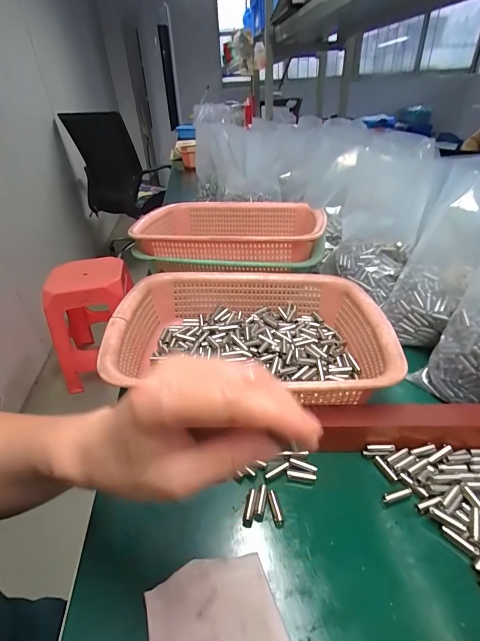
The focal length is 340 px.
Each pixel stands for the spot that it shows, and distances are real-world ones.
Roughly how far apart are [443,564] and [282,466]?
13.2 centimetres

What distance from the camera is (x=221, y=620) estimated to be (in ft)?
0.707

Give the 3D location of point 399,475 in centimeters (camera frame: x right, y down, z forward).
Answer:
(13.9, 13.5, 29.2)

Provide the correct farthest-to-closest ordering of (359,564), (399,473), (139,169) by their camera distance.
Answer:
(139,169) > (399,473) > (359,564)

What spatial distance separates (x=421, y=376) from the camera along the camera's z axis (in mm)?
390

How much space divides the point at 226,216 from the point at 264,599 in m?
0.580

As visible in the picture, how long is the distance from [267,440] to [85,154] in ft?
7.203

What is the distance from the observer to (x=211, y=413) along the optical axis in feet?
0.442

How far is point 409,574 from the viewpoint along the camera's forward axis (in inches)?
9.37

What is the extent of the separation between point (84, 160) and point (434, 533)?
2257 millimetres

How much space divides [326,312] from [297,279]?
0.062 metres

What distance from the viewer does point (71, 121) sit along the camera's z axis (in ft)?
5.907

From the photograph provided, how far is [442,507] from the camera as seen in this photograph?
0.268 m

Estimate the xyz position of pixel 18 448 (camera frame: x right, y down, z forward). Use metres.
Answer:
(-0.151, 0.087, 0.230)

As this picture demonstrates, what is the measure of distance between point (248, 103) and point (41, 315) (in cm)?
137.6

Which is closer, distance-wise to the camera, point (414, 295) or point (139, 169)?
point (414, 295)

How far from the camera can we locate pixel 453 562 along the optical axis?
245 mm

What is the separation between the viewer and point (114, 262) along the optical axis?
1446 mm

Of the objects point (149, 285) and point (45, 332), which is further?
point (45, 332)

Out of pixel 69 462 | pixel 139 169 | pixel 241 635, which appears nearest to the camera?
pixel 69 462

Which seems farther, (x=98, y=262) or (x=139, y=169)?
(x=139, y=169)

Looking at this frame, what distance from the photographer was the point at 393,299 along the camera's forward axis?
1.475ft

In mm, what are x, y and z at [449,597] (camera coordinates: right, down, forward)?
(141, 186, 227)
